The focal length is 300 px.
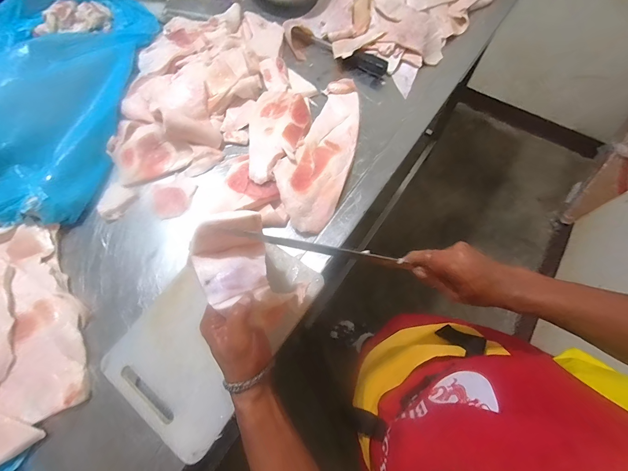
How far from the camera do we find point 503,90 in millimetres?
1568

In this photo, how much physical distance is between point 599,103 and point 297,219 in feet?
5.467

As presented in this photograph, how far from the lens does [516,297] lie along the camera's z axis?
367 millimetres

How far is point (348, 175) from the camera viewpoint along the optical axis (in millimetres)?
636

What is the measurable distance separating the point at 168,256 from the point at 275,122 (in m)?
0.355

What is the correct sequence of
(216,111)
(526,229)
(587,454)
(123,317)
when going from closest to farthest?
1. (587,454)
2. (123,317)
3. (216,111)
4. (526,229)

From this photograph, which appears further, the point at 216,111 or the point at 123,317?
the point at 216,111

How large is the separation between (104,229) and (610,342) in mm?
821

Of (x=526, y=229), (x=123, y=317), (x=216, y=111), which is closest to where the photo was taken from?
(x=123, y=317)

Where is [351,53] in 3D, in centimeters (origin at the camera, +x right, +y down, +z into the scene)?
(9.1, -44.4, 72.8)

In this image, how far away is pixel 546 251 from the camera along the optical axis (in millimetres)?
1389

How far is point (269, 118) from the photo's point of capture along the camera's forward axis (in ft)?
2.156

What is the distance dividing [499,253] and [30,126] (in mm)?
1678

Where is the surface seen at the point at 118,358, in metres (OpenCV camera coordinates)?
(-0.334, 0.211, 0.512)

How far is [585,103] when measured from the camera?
142.1 centimetres

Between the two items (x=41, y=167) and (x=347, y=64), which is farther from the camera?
(x=347, y=64)

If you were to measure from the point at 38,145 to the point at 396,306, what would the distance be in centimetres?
116.5

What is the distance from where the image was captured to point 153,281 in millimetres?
574

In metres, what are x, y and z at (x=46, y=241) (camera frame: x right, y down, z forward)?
(-0.516, 0.011, 0.577)

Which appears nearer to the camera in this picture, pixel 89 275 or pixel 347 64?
pixel 89 275

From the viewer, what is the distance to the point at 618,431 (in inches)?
7.69

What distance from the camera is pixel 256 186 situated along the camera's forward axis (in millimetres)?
586

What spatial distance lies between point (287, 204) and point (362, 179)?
0.170 metres
